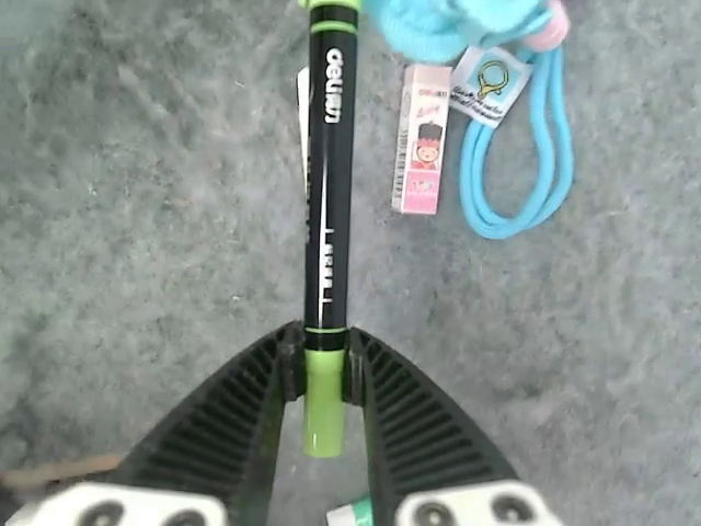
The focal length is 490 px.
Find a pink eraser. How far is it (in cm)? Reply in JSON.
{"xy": [427, 82], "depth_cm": 20.0}
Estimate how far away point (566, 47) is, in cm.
22.6
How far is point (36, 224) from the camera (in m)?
0.20
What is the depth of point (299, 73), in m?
0.21
